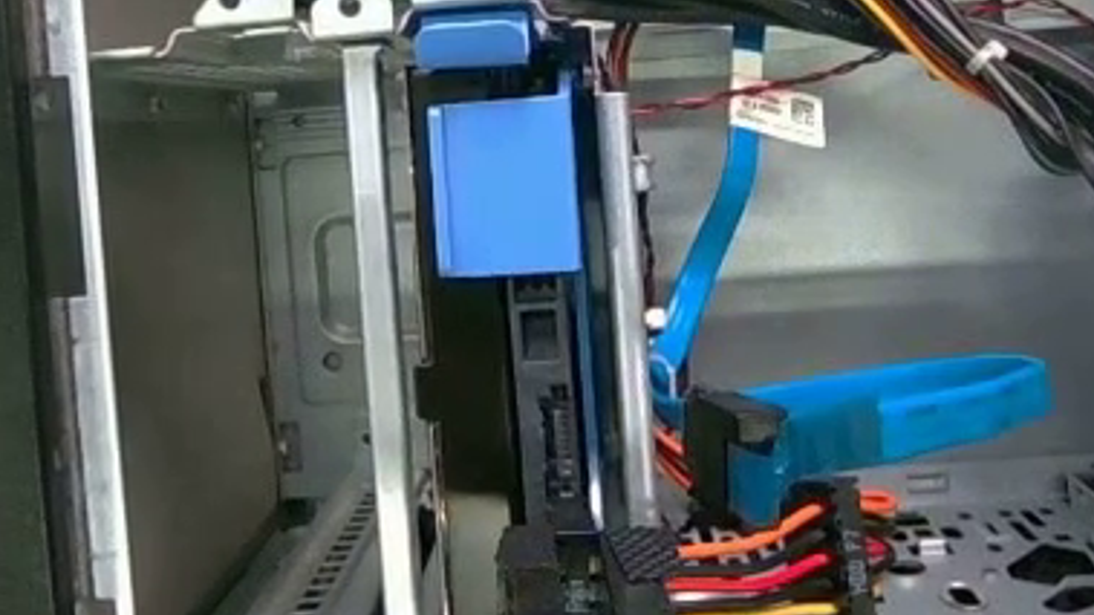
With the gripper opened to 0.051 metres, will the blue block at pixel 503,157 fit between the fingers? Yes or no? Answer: yes
